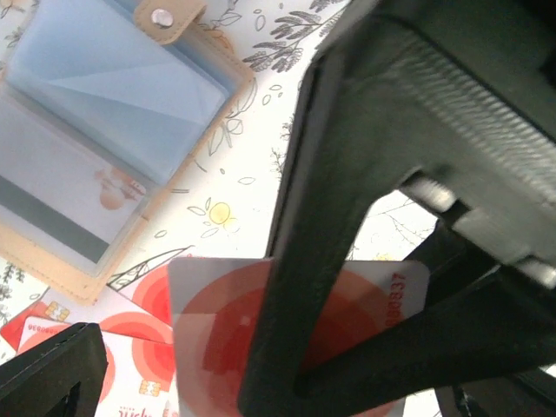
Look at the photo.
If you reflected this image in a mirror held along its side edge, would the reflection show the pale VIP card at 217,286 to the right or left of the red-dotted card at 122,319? left
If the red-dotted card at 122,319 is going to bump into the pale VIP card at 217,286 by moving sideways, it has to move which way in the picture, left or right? right
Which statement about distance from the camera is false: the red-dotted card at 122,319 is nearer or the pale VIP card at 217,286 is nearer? the red-dotted card is nearer
